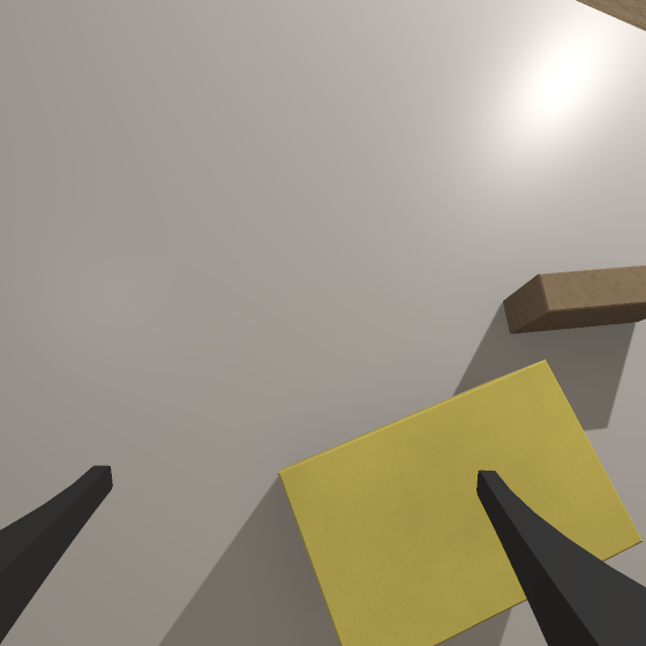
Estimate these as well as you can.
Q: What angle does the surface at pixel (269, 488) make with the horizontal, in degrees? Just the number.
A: 0
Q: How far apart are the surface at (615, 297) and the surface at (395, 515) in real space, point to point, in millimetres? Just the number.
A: 154
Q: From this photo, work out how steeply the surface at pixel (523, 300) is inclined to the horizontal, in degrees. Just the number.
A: 90
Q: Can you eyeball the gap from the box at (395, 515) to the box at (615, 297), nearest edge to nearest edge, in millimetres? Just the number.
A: 36
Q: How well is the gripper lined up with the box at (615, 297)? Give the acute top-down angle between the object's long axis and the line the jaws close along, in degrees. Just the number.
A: 7
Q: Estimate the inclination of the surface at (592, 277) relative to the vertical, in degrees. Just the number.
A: 89
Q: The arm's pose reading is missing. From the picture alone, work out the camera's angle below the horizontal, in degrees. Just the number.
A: 74
